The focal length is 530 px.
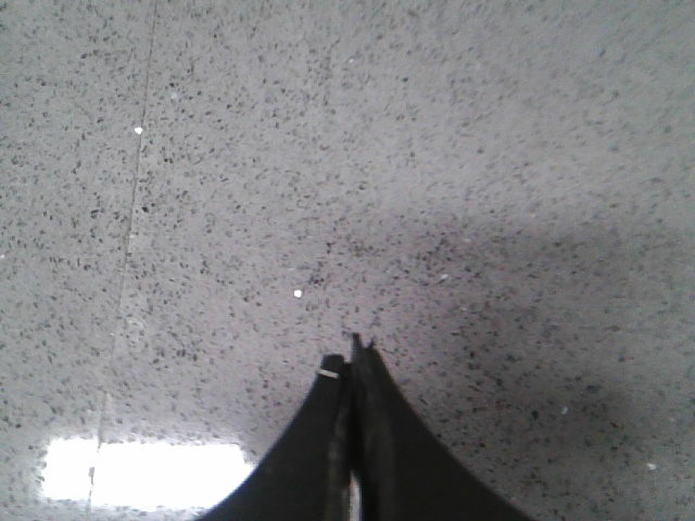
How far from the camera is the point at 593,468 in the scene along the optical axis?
0.696 ft

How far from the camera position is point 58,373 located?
0.23m

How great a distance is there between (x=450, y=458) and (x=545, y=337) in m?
0.17

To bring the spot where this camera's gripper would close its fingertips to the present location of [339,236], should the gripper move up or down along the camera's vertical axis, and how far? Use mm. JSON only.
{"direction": "up", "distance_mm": 37}

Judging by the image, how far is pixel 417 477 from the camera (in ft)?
0.23

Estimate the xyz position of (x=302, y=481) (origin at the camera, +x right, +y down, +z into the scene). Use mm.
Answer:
(-5, 30, 69)

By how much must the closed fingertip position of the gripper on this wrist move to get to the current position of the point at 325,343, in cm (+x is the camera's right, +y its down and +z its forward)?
(-1.1, 0.8, 10.9)

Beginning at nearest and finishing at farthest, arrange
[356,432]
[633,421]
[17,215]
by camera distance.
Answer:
[356,432] < [633,421] < [17,215]

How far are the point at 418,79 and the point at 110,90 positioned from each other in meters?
0.14

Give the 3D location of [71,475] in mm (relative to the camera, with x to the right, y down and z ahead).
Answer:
(-109, 91, 216)

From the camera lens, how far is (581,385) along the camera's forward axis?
21.9 centimetres

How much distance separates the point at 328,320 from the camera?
0.746 feet

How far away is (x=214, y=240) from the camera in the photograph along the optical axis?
0.24m

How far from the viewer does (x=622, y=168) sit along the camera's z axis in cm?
24.0

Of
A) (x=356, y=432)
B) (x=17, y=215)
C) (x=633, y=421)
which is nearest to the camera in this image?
(x=356, y=432)

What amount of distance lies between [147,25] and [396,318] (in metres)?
0.18

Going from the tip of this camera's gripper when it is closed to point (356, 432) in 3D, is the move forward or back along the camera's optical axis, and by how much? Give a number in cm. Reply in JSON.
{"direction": "back", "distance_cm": 2.3}

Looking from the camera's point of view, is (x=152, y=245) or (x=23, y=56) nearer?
(x=152, y=245)

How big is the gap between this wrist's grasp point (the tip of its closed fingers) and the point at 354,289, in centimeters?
11.5

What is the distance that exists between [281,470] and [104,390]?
179 millimetres

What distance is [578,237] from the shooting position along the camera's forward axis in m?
0.23

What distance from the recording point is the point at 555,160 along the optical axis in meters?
0.24

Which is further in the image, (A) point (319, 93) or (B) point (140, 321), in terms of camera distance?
(A) point (319, 93)

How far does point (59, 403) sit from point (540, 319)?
0.665 feet

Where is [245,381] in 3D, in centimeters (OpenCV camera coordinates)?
(-4.1, 5.5, 22.3)

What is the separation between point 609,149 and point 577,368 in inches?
3.90
